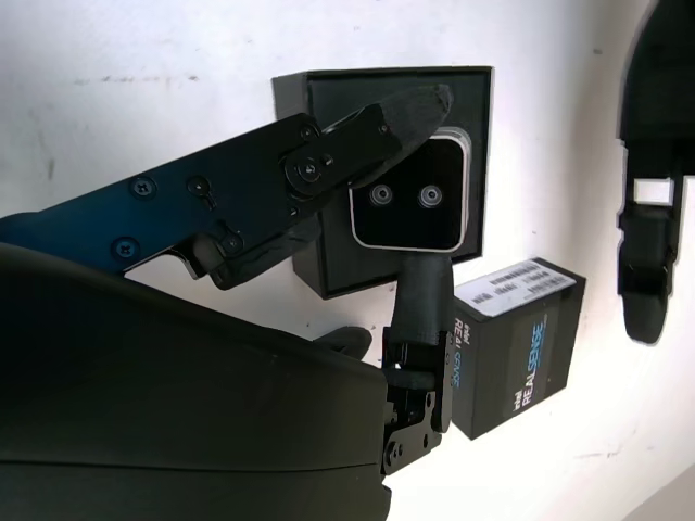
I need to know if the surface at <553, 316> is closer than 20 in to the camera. yes
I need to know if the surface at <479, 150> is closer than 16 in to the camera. yes
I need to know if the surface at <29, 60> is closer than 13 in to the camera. yes
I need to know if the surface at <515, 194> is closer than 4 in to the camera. no
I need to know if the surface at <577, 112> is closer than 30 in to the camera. yes
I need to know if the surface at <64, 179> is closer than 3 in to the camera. no
